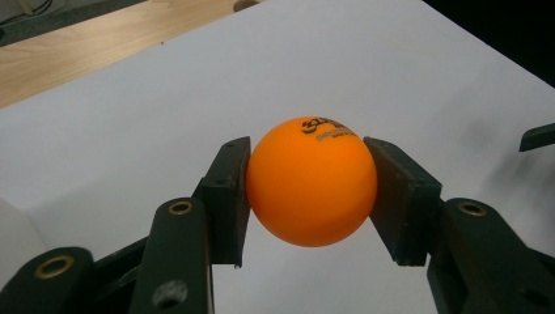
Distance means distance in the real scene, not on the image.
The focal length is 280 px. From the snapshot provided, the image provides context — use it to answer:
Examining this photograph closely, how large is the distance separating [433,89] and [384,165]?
336 mm

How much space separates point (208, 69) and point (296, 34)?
131 mm

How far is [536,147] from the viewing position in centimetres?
27.6

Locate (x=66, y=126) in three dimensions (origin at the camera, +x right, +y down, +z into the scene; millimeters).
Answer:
(-192, -28, 257)

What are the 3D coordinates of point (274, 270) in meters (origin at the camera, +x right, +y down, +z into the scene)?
(-0.002, 0.091, 0.226)

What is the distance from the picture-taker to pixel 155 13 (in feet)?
1.230

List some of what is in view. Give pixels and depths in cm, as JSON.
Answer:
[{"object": "orange ball", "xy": [312, 181], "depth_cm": 7.8}]

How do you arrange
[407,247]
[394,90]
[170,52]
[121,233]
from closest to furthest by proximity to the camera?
1. [407,247]
2. [121,233]
3. [170,52]
4. [394,90]

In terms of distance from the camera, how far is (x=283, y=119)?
298 mm

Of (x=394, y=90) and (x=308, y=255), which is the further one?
(x=394, y=90)

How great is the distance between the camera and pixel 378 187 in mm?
89

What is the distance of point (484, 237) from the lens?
0.199ft

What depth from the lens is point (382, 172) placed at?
0.087 meters

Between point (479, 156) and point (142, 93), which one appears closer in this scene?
point (142, 93)

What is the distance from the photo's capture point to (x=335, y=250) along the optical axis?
0.241 metres

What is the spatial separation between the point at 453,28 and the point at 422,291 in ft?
1.321

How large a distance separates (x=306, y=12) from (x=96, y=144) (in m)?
0.314

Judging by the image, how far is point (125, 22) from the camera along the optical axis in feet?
1.173
